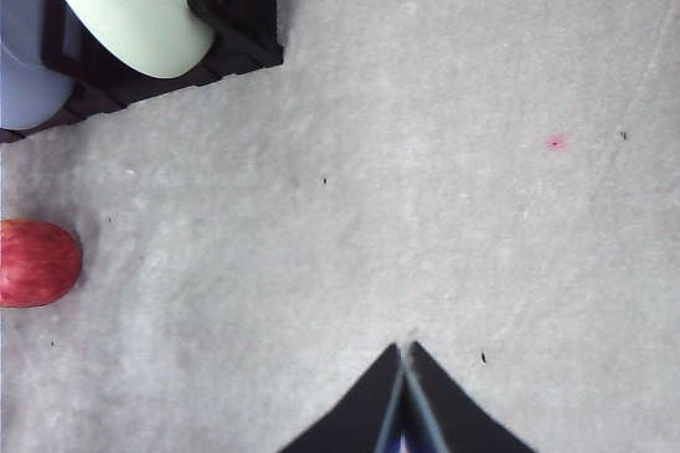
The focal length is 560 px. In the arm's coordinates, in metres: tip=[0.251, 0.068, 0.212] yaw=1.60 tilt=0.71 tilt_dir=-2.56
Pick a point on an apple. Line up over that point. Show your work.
Apple: pixel (36, 264)
Where the gripper would land: (554, 368)
Gap right in the picture ≈ -0.386 m
Gap up in the picture ≈ 0.078 m
Picture right, in the arm's axes = (cos(yaw), sin(yaw)) = (cos(1.60), sin(1.60)) = (-0.029, 1.000)
Picture up, in the arm's axes = (-sin(yaw), cos(yaw)) = (-1.000, -0.029)
Move = gap right * picture right + gap up * picture up = -0.386 * (-0.029, 1.000) + 0.078 * (-1.000, -0.029) = (-0.067, -0.388) m
Goal = tip + move = (0.251, 0.068) + (-0.067, -0.388) = (0.184, -0.320) m
Distance to move = sqrt((-0.067)^2 + (-0.388)^2) = 0.394 m
Lined up to begin with (within 0.02 m)? 0.394 >= 0.02, so no
